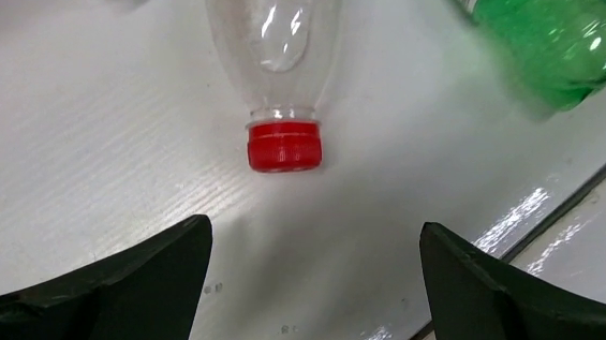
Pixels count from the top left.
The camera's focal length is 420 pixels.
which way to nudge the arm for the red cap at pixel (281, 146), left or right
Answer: From what I can see, left.
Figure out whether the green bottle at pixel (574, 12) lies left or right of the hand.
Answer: The answer is right.
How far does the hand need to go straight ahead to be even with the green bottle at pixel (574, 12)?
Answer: Looks like 8.7 centimeters.
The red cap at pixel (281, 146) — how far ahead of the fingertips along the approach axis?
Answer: Close to 3.7 centimeters.
